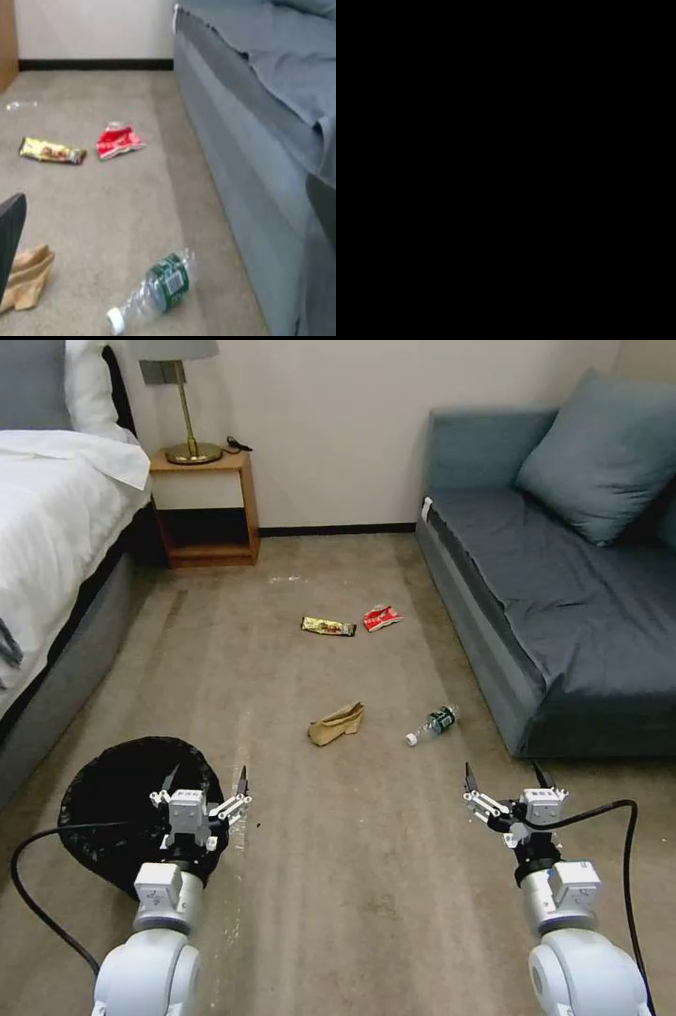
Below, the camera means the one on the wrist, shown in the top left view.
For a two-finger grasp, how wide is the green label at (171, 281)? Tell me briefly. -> The green label at (171, 281) is approximately 5.2cm in width.
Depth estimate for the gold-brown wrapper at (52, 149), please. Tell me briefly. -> The depth at the gold-brown wrapper at (52, 149) is 109.6cm.
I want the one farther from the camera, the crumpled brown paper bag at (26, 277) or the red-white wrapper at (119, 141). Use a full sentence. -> Comparing the crumpled brown paper bag at (26, 277) with the red-white wrapper at (119, 141), the object at greater depth is the red-white wrapper.
